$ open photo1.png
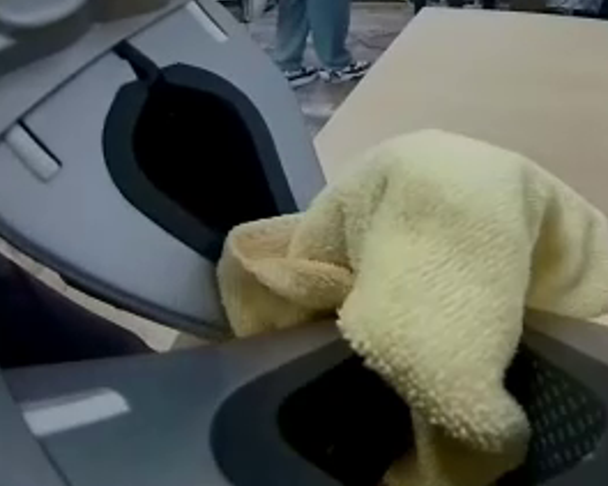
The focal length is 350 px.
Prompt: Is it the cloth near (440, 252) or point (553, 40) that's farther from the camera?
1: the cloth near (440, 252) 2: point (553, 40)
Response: 2

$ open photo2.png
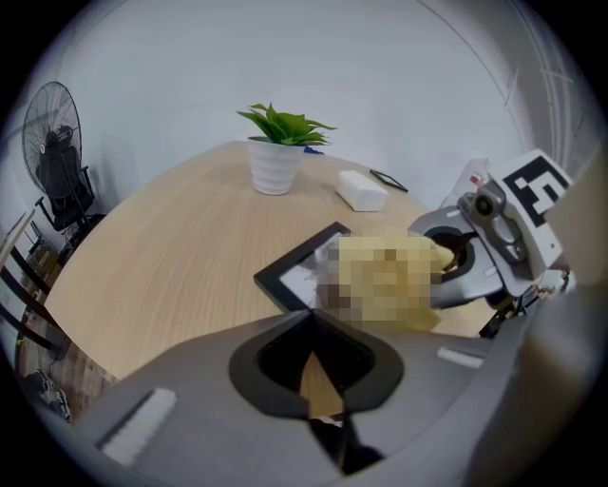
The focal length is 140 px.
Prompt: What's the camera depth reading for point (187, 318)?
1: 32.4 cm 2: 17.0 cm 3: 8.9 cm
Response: 3

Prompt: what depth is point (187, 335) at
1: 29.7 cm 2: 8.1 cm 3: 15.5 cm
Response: 2

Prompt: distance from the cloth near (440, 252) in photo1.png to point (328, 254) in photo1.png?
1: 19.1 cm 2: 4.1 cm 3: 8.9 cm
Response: 2

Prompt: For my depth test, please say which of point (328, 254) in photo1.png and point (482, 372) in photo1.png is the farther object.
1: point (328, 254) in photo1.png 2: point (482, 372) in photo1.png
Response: 1

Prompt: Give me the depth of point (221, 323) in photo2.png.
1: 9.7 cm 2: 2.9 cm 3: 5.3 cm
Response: 1

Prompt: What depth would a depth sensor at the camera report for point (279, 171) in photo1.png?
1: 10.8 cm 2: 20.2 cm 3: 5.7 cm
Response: 1

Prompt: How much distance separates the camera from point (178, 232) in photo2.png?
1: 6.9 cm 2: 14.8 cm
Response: 2

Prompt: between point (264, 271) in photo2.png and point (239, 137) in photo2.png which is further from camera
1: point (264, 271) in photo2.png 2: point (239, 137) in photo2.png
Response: 2

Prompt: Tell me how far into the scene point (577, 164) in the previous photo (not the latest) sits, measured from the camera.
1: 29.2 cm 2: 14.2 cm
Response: 2

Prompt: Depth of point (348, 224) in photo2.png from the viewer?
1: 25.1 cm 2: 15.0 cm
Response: 1

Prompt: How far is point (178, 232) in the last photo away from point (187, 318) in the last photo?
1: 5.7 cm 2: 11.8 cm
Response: 2

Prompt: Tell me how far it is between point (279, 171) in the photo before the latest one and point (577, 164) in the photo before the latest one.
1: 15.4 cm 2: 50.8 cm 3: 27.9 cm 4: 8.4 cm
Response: 1

